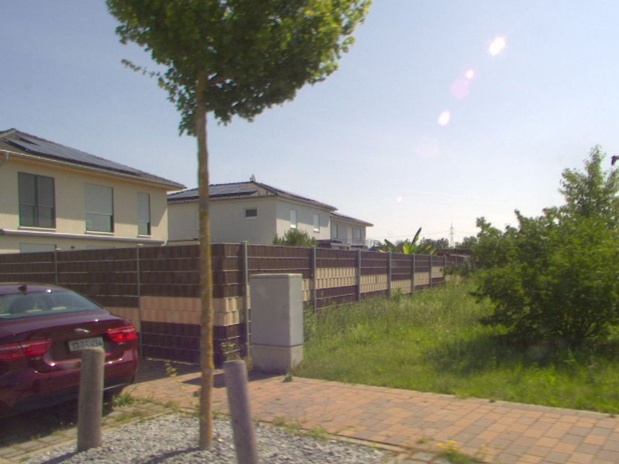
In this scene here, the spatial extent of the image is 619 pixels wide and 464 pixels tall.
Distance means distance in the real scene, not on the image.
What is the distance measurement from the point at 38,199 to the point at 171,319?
17291 mm

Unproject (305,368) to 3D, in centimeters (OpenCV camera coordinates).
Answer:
(-4, 187, 775)

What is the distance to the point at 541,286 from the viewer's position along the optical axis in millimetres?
7596

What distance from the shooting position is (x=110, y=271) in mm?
10051

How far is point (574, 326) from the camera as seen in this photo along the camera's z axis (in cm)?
797

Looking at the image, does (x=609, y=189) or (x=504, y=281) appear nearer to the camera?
(x=504, y=281)

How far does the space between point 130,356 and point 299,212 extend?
110 ft

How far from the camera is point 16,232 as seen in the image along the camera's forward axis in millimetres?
22437

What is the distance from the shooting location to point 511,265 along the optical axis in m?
7.71

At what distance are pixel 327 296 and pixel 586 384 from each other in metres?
6.29

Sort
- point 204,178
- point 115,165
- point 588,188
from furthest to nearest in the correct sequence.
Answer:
point 115,165 > point 588,188 > point 204,178

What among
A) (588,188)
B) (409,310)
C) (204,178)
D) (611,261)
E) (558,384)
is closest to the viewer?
(204,178)

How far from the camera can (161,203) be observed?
30.2m

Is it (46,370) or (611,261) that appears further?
(611,261)

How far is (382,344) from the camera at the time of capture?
9272 mm

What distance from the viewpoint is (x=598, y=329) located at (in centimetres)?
763

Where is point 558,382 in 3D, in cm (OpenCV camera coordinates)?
(290, 168, 612)

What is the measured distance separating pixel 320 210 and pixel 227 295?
34601 mm

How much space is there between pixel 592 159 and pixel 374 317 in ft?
29.6

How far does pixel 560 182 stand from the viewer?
636 inches

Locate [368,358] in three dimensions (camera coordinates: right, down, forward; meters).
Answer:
(0.91, 1.88, 8.30)

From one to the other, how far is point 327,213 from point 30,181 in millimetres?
24185
